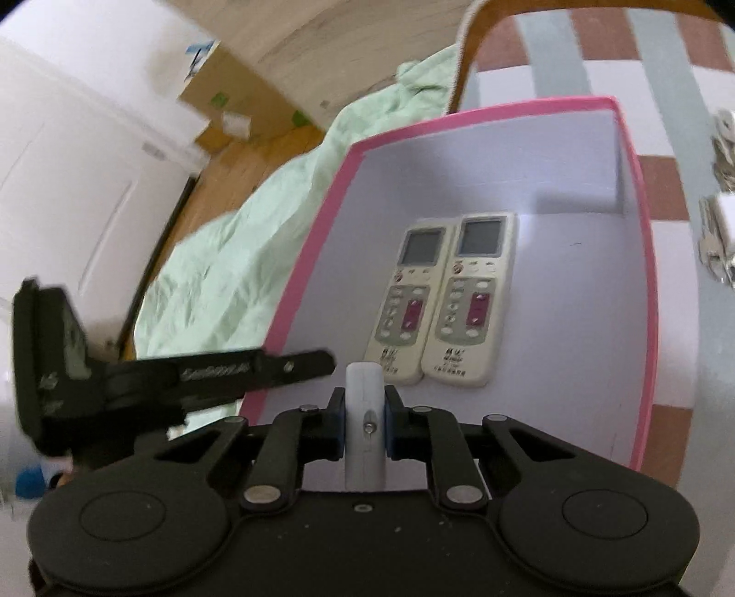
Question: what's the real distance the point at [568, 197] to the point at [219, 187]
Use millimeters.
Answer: Approx. 952 millimeters

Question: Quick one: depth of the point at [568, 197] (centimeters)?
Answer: Approx. 21 centimeters

